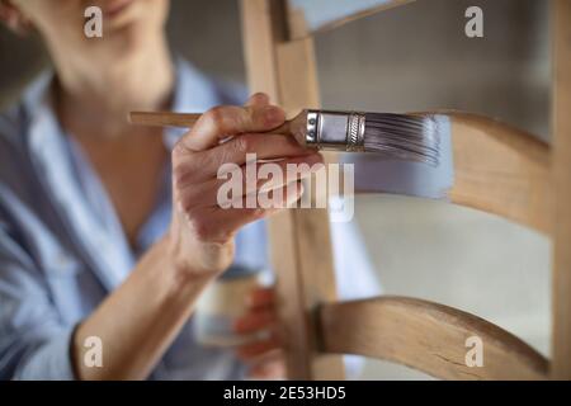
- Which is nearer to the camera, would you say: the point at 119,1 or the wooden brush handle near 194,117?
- the wooden brush handle near 194,117
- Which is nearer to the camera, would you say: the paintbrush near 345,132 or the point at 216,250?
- the paintbrush near 345,132
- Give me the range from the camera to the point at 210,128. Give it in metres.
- 0.637 metres
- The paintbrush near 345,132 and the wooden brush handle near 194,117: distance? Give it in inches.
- 4.2 inches
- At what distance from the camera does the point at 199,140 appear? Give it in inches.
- 25.4 inches
